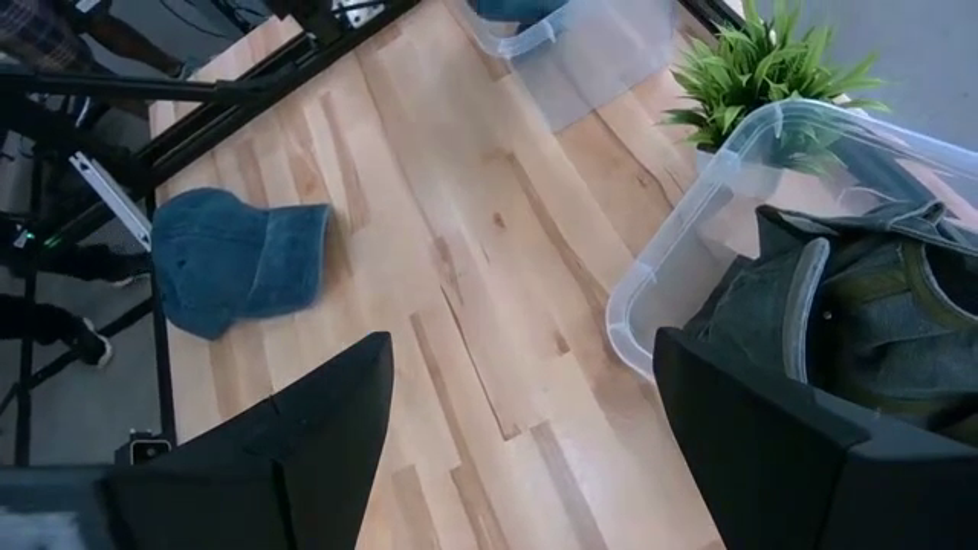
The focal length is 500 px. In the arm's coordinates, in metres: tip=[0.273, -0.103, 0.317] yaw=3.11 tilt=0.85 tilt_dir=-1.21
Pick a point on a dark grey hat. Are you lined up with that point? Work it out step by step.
Dark grey hat: pixel (856, 313)
Where the gripper would land if it went straight down: (664, 454)
Error right in the picture ≈ 0.115 m
Error up in the picture ≈ 0.059 m
Picture right, in the arm's axes = (cos(yaw), sin(yaw)) = (cos(3.11), sin(3.11)) = (-1.000, 0.032)
Picture up, in the arm's axes = (-sin(yaw), cos(yaw)) = (-0.032, -1.000)
Move = error right × picture right + error up × picture up = 0.115 × (-1.000, 0.032) + 0.059 × (-0.032, -1.000) = (-0.117, -0.055) m
Target = tip + move = (0.273, -0.103) + (-0.117, -0.055) = (0.156, -0.158) m
Length of the move = √((-0.117)² + (-0.055)²) = 0.129 m
Lined up (within 0.02 m)? 0.129 ≥ 0.02, so no
